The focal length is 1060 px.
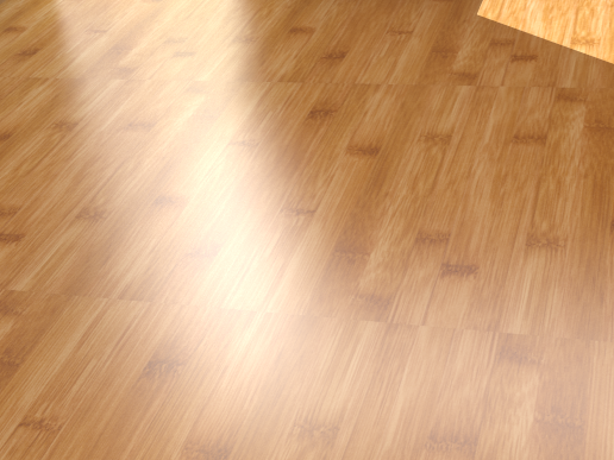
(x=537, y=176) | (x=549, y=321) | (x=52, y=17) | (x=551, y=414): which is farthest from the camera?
(x=52, y=17)

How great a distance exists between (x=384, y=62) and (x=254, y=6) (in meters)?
0.57

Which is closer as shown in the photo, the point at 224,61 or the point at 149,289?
the point at 149,289

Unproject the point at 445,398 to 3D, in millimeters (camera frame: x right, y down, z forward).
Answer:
(188, 229, 1438)

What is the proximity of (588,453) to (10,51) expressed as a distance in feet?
6.49

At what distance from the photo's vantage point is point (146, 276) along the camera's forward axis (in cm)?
178

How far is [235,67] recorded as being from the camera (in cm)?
250

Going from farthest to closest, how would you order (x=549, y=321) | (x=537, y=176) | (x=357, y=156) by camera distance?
(x=357, y=156) → (x=537, y=176) → (x=549, y=321)

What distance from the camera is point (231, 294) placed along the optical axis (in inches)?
67.2

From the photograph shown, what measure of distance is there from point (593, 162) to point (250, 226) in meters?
0.64

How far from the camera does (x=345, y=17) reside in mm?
2687

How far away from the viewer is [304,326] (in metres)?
1.61

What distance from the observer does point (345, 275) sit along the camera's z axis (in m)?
1.71

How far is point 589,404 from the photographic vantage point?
1393 mm

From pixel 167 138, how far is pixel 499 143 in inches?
27.2

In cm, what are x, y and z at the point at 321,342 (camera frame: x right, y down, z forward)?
(2, 17, 157)

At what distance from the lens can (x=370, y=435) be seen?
1.40 meters

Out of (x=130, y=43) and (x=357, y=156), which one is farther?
(x=130, y=43)

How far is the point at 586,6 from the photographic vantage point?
8.39 feet

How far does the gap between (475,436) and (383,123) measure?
3.04 feet

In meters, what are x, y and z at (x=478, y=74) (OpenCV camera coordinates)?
(0.38, -0.34, 2.30)

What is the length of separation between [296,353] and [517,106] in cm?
86

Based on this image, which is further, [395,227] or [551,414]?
[395,227]
